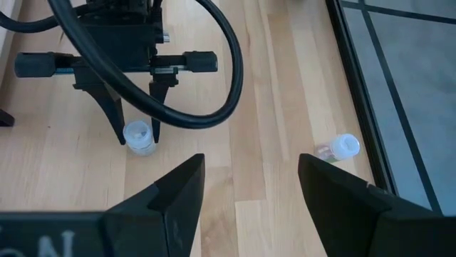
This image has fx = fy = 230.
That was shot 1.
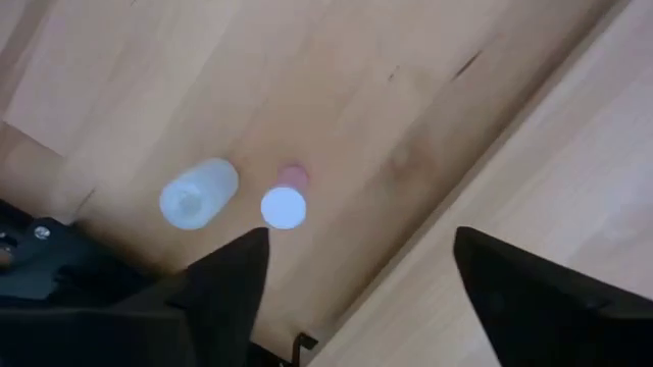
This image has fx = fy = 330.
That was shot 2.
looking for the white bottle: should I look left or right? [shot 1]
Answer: right
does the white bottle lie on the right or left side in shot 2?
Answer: left
